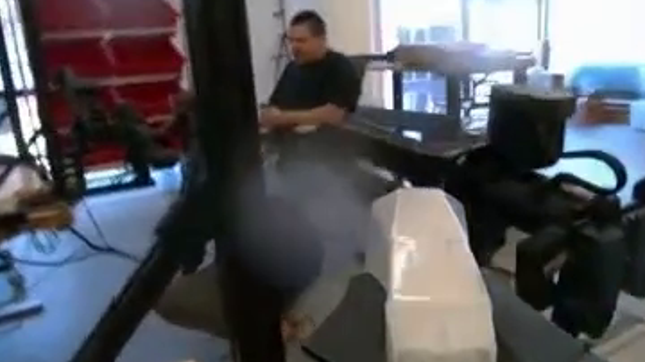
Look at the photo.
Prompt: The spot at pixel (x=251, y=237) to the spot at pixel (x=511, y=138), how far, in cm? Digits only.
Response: 23.5

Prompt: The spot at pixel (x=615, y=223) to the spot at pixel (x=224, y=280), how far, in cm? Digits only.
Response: 29.9

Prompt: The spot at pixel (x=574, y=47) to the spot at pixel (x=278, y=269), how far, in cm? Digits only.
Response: 453.7

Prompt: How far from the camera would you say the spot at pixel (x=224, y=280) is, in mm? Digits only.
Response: 435

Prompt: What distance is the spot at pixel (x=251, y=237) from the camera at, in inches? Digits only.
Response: 16.7

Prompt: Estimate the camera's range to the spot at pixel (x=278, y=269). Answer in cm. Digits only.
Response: 44.0

